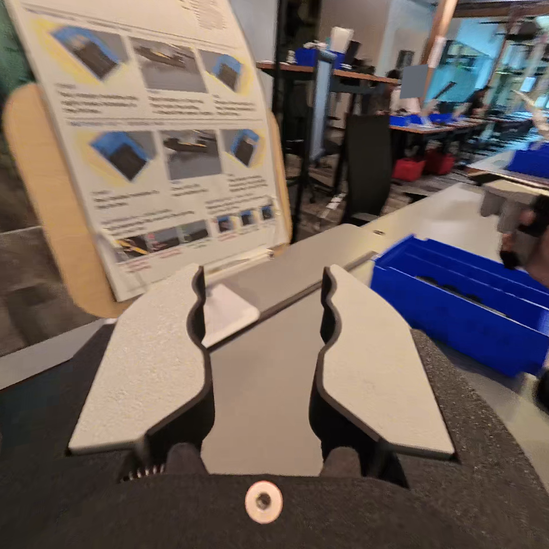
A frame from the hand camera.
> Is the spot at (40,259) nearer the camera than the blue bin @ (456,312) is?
No.
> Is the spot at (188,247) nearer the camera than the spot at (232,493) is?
No.
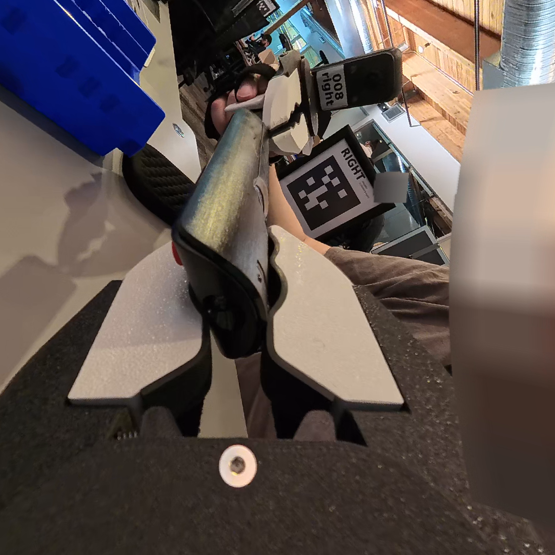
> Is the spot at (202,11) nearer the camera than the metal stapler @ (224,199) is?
No.
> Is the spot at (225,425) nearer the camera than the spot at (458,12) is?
Yes.
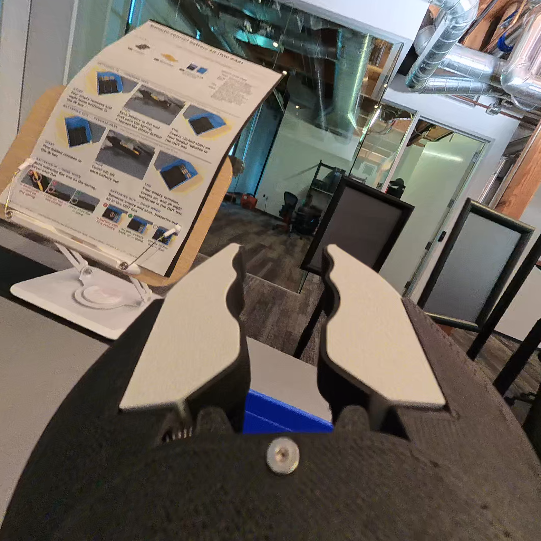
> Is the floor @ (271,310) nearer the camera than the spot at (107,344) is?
No.
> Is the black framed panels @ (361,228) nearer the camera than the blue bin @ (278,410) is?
No.
